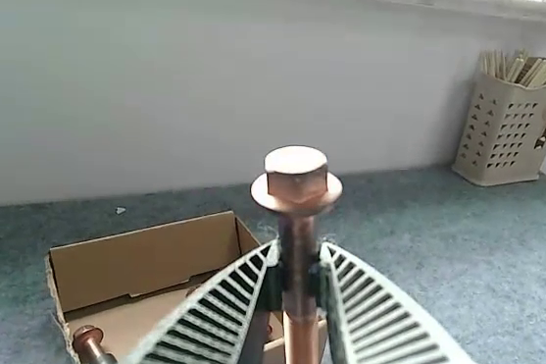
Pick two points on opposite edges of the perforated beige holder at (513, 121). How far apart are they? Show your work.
Actual size ≈ 15.2 cm
Opposite edges: (497, 184), (524, 87)
Size in the image = √((524 − 497)² + (184 − 87)²) = 101 px
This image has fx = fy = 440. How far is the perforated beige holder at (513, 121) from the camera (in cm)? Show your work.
Depth = focal length × actual size ÷ size in the image = 440 × 15.2 ÷ 101 = 66.2 cm
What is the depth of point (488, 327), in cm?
40.2
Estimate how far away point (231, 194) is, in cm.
54.0
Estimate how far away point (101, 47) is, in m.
0.428
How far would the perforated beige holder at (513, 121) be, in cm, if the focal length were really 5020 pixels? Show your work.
Depth = focal length × actual size ÷ size in the image = 5020 × 15.2 ÷ 101 = 755.5 cm
